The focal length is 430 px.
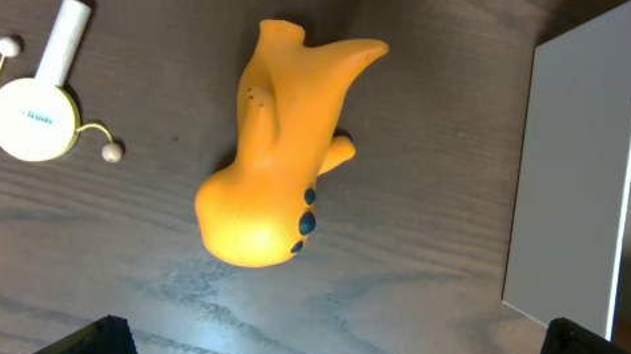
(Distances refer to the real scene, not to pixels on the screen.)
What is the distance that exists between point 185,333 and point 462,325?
19.4cm

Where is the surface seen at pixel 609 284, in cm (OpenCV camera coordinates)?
(14.3, 5.2, 20.3)

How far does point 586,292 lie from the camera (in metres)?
0.218

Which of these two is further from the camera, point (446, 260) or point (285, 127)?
point (446, 260)

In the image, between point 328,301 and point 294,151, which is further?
point 328,301

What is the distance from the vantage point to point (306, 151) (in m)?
0.232

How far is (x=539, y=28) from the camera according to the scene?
30.8 centimetres

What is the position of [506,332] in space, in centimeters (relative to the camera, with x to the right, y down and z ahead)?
(14.1, 11.4, 30.9)

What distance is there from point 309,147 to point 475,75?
0.486 ft

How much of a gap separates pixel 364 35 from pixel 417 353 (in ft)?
0.744

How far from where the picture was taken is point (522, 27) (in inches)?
12.10

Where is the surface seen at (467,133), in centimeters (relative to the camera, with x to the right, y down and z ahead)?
(10.8, -3.1, 30.4)

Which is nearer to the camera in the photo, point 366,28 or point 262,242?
point 262,242

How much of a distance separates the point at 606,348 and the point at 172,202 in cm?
25.8

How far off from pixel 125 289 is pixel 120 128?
105 mm

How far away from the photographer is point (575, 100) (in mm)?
251

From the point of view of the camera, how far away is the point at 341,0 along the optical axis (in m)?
0.295

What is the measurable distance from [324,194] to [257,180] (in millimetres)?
77

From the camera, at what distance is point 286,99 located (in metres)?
0.225

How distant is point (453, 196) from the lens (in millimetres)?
304

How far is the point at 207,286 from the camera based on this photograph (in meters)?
0.289
